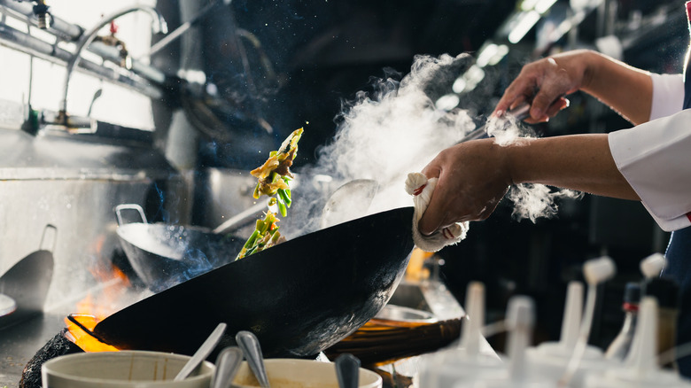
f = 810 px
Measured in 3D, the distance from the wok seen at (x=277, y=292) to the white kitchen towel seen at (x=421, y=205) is 0.22 m.
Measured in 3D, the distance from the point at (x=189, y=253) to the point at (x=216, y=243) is 0.05 m.
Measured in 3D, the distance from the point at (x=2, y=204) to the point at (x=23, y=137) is 0.12 m.
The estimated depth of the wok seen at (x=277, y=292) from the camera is 0.95 m.
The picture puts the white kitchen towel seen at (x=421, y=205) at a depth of 1.04 m.
